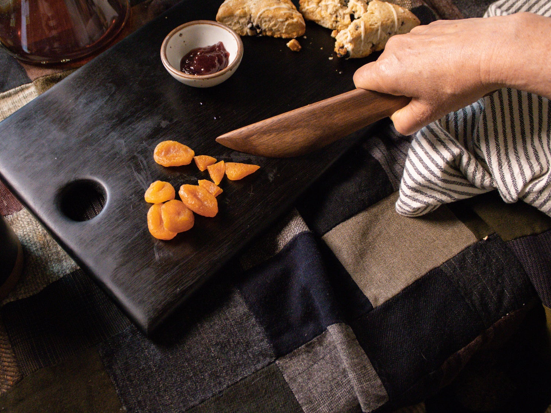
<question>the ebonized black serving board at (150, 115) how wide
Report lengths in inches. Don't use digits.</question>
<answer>eight inches</answer>
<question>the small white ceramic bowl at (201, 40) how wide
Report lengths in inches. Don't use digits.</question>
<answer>three inches</answer>
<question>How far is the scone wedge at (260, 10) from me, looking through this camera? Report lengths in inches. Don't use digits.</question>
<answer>twenty inches</answer>
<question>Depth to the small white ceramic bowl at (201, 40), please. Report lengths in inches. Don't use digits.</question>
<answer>nineteen inches</answer>
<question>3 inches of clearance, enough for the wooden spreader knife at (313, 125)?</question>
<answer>yes</answer>
